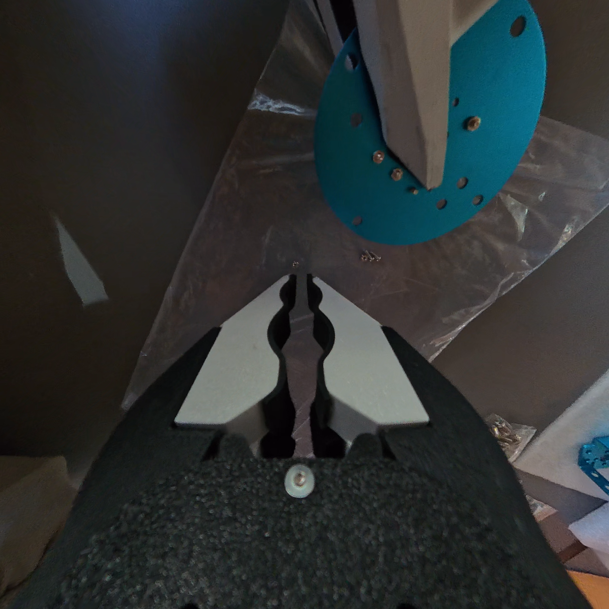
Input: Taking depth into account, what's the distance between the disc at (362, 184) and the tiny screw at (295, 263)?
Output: 68 mm.
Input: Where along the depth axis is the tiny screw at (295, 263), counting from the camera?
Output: 158 mm.
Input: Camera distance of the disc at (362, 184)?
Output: 100 mm.
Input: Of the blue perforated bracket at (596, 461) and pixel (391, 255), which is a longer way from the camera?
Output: The blue perforated bracket at (596, 461).
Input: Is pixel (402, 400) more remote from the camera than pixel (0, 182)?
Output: No.
